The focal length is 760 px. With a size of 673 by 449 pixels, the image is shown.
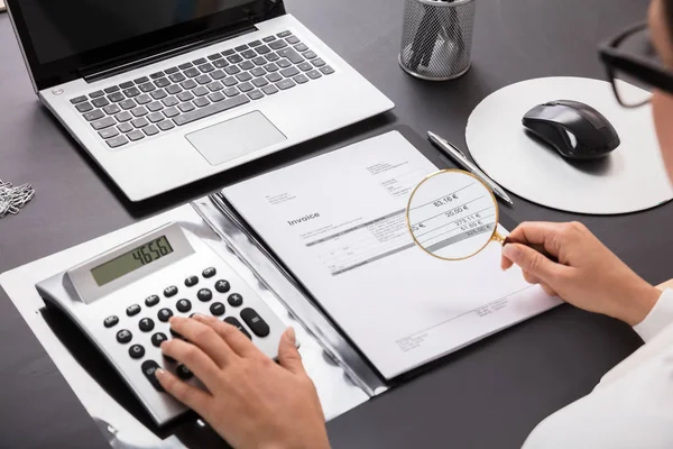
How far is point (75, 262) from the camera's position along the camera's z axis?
824mm

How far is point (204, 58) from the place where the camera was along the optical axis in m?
1.04

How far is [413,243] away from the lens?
0.86 m

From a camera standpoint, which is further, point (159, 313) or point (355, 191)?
point (355, 191)

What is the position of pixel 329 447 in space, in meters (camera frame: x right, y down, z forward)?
(-0.01, 0.20, 0.67)

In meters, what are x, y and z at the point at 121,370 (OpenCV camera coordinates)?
(-0.20, 0.13, 0.69)

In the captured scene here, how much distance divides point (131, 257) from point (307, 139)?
0.30 metres

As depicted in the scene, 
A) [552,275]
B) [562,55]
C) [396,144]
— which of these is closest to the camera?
[552,275]

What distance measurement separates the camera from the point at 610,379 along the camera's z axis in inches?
28.1

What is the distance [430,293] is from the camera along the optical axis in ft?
2.64

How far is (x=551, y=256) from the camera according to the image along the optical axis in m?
0.83

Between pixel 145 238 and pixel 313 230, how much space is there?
0.63 ft

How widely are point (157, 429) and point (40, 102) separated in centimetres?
53

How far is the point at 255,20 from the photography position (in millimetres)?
1103

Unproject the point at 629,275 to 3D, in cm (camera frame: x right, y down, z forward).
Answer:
(31, 5, 80)

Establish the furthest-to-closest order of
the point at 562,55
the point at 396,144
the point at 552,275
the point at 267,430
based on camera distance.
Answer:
the point at 562,55, the point at 396,144, the point at 552,275, the point at 267,430

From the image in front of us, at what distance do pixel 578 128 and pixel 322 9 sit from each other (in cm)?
48

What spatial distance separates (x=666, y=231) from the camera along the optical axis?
0.90m

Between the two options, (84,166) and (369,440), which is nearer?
(369,440)

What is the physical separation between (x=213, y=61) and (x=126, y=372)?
0.50 meters

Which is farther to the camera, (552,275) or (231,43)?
(231,43)

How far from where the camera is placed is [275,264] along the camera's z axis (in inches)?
32.8

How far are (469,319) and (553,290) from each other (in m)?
0.10
